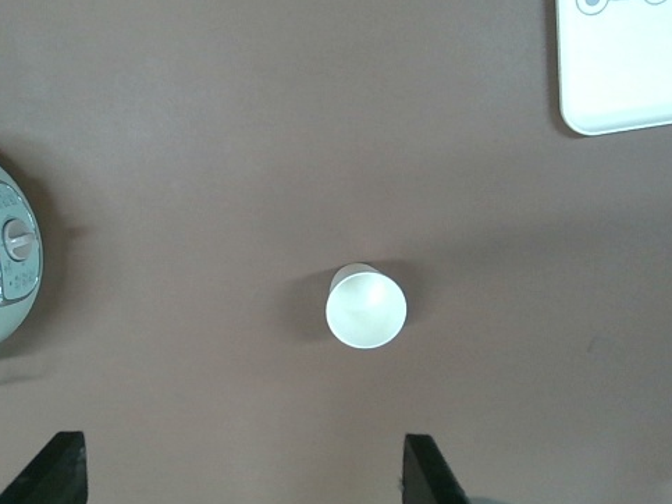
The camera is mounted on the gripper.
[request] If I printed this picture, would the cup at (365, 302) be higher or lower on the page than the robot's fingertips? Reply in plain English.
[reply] The cup at (365, 302) is higher in the picture.
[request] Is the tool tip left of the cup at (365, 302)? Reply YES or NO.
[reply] YES
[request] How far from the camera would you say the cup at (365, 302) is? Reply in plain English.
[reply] The depth is 0.510 meters.
